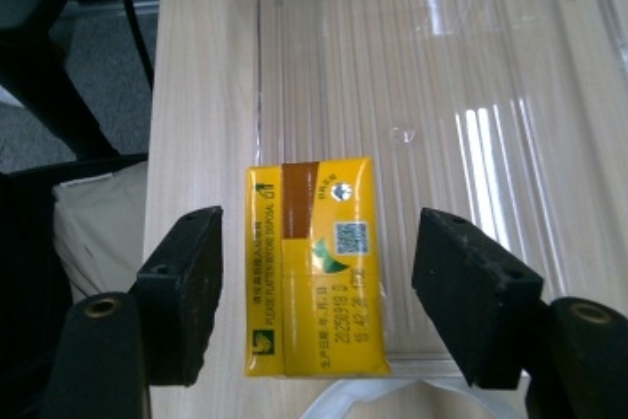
Query: What is the longest measurement of the yellow drink carton pack @ (314, 336)?
Result: 6.0 centimeters
Query: What depth does the camera see the yellow drink carton pack @ (314, 336) at?
Result: 10.6 centimeters
Query: Not the length, the width: how wide is the yellow drink carton pack @ (314, 336)?
Result: 3.8 centimeters
